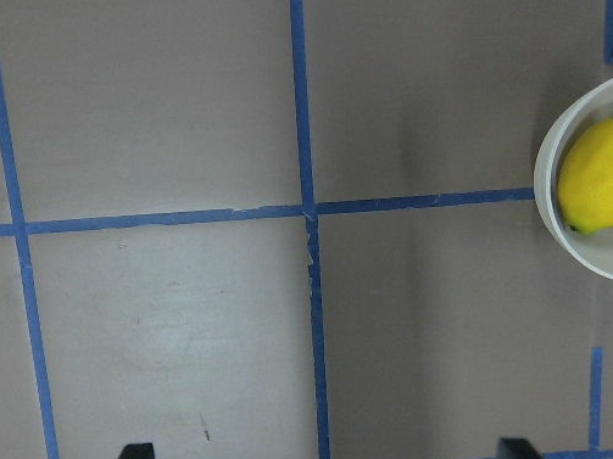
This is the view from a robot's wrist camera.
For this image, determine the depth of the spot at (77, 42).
43.6cm
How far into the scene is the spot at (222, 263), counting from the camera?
46.7cm
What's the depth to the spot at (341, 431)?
49.5cm
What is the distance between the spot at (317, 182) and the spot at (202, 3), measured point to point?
16.3cm
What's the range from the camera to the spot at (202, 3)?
43.7cm
